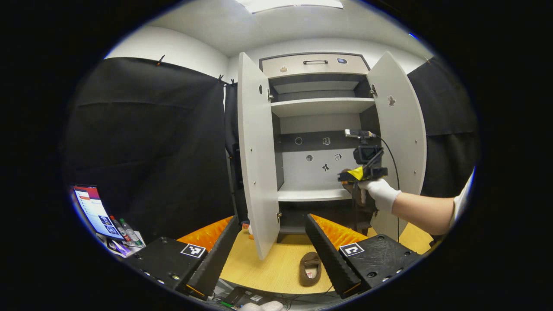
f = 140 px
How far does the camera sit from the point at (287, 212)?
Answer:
approximately 0.794m
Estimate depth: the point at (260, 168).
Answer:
approximately 0.436m
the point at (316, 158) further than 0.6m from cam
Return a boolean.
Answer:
true
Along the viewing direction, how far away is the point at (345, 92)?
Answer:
approximately 0.729m
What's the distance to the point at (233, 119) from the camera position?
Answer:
approximately 1.364m
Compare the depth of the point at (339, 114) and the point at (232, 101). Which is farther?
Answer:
the point at (232, 101)
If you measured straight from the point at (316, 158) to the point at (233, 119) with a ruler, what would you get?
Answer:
approximately 0.983m
